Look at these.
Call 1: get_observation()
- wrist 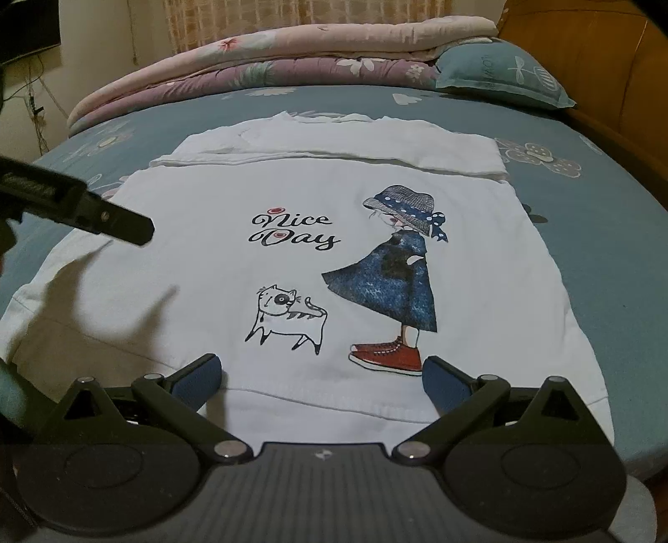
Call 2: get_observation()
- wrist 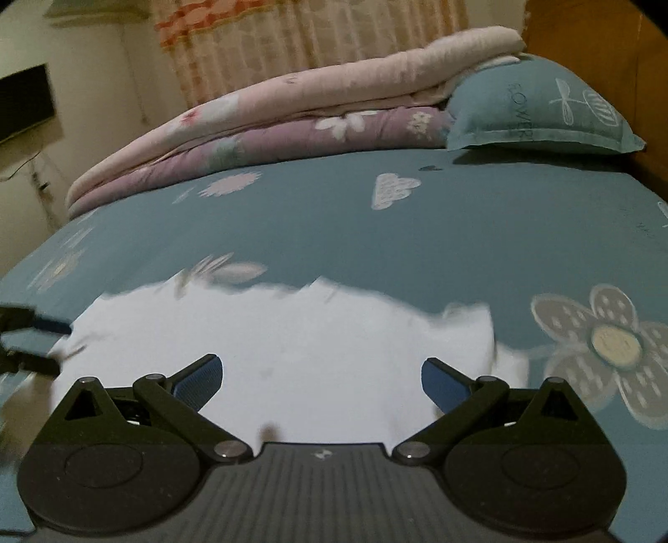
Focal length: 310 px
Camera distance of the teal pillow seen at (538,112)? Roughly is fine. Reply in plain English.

It's roughly 0.37 meters from the lens.

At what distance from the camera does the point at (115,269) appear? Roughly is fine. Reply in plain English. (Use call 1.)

I'd estimate 0.20 meters.

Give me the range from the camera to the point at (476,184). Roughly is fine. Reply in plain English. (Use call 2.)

Somewhere near 0.38 meters.

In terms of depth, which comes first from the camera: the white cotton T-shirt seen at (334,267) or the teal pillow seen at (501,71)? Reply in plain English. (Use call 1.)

It looks like the white cotton T-shirt is nearer.

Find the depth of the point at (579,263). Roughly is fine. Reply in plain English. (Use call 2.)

Its depth is about 0.22 meters.

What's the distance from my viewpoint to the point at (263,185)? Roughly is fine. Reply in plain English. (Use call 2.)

About 0.55 meters from the camera.

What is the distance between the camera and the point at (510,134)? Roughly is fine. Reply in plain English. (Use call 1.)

Roughly 0.43 meters.

